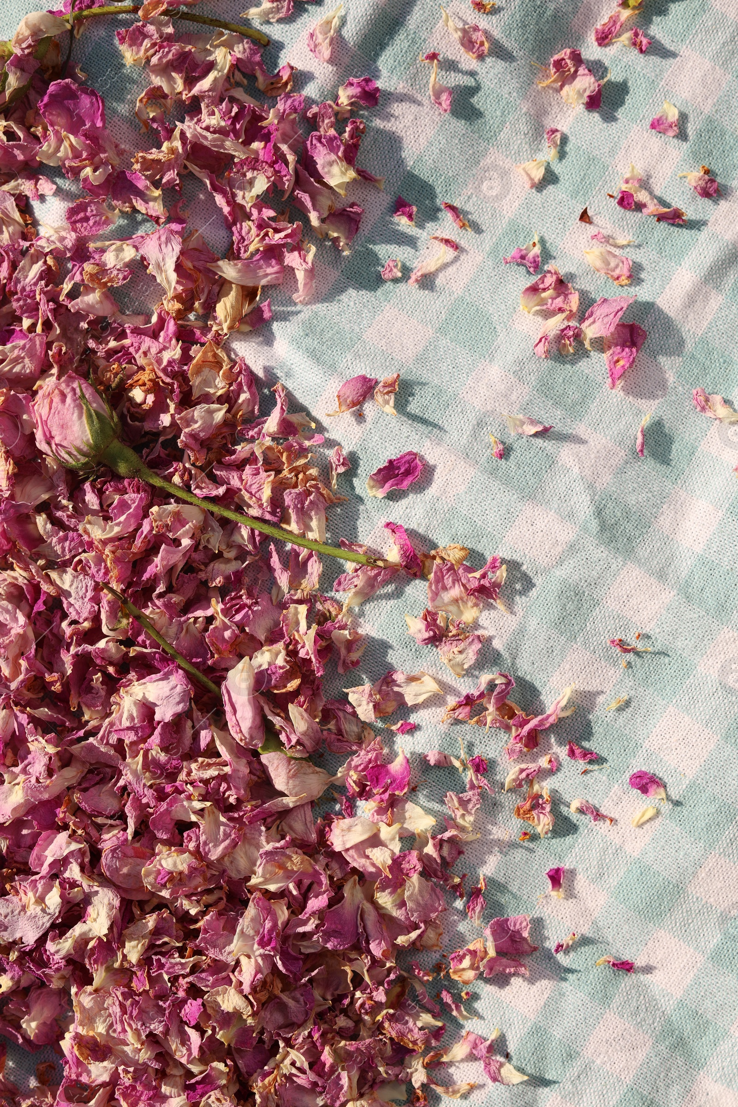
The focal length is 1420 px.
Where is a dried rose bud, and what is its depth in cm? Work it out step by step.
Position in the image: (73, 422)
Endpoints: (51, 380), (94, 461)
Span in pixels = sqrt((94 - 51)**2 + (461 - 380)**2) = 92 px
Physical span ~ 2.5 cm
Depth = focal length * physical span / span in pixels = 1420 * 2.5 / 92 = 38.6 cm
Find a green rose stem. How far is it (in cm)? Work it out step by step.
Position in the image: (144, 473)
Endpoints: (100, 455), (387, 566)
Span in pixels = sqrt((387 - 100)**2 + (566 - 455)**2) = 308 px
Physical span ~ 8.6 cm
Depth = focal length * physical span / span in pixels = 1420 * 8.6 / 308 = 39.6 cm
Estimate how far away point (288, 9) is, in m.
0.42
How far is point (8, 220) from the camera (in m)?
0.42
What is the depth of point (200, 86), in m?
0.41
